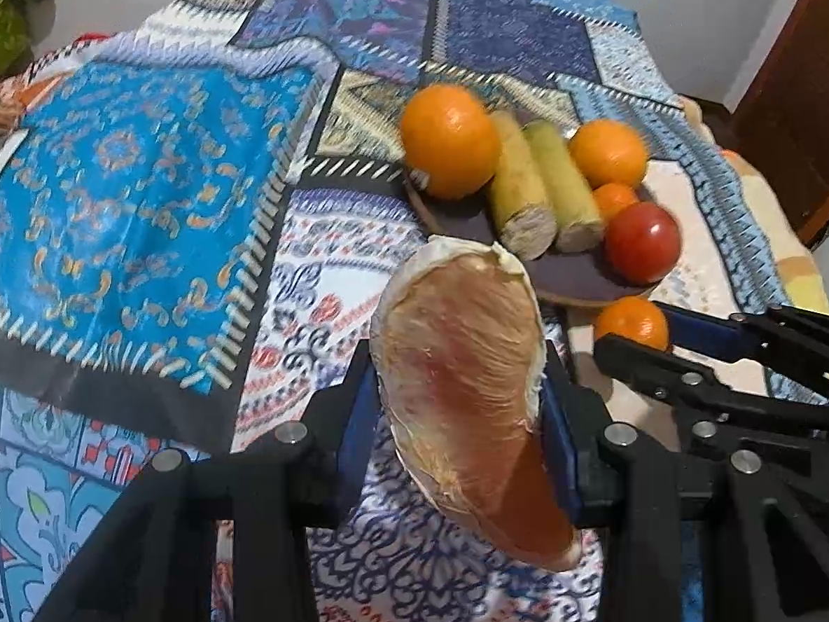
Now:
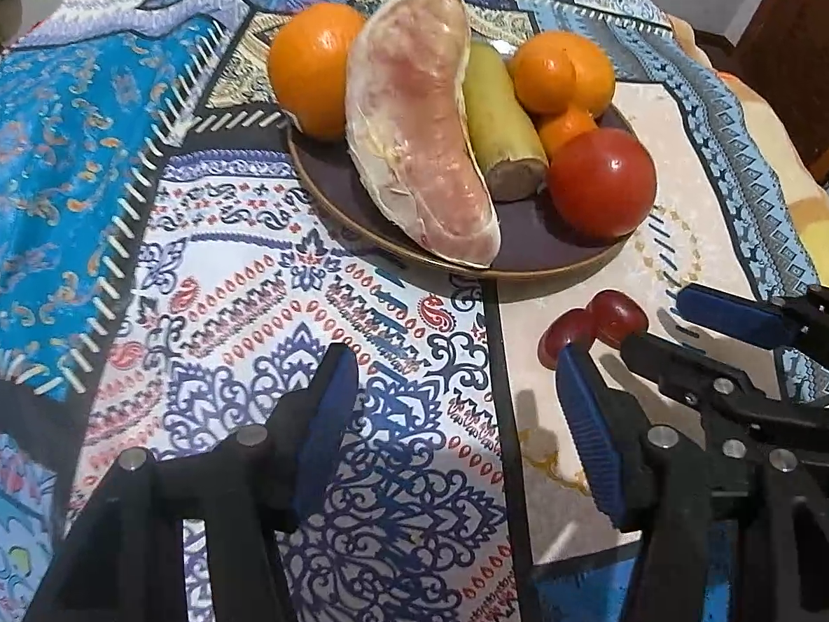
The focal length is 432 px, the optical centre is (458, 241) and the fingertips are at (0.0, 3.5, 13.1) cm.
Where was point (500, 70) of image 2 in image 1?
[564, 149]
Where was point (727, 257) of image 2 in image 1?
[727, 302]
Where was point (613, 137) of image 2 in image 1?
[652, 209]
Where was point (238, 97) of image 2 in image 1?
[345, 146]
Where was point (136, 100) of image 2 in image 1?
[245, 134]
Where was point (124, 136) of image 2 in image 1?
[242, 166]
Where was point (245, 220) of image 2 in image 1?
[375, 254]
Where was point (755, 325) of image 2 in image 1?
[723, 342]
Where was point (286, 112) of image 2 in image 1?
[412, 170]
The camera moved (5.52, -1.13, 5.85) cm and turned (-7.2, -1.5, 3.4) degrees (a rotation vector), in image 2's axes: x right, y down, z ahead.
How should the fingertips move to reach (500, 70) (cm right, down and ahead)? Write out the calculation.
Match in image 1: (564, 149)
Lens distortion: small
Without the rotation = (564, 149) rotated by (7.2, 1.5, -3.4) degrees = (573, 83)
Shift in x = 573 - 500 = 73 px
Pixels from centre = 573 - 458 = 115 px
Depth = (focal length * move right - pixels from centre * move ahead) / shift = (432 * 5.52 - 115 * 5.85) / 73 = (2384.64 - 672.75) / 73 = 1711.89 / 73 = 23.5 cm
Right of the camera ~ 2.5 cm
Down from the camera ~ -9.9 cm
Offset = (right, down, depth) - fingertips = (2.5, -9.9, 23.5) - (0.0, 3.5, 13.1) = (2.5, -13.4, 10.4) cm
Is that point where the fingertips would close? no
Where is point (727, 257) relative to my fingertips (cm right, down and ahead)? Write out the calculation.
Match in image 1: (727, 302)
Lens distortion: too large to triangulate
Depth ~ 22.8 cm
Right of the camera ~ 16.6 cm
Down from the camera ~ 1.0 cm
Offset = (right, down, depth) - fingertips = (16.6, 1.0, 22.8) - (0.0, 3.5, 13.1) = (16.6, -2.5, 9.7) cm
Is that point where the fingertips would close? no
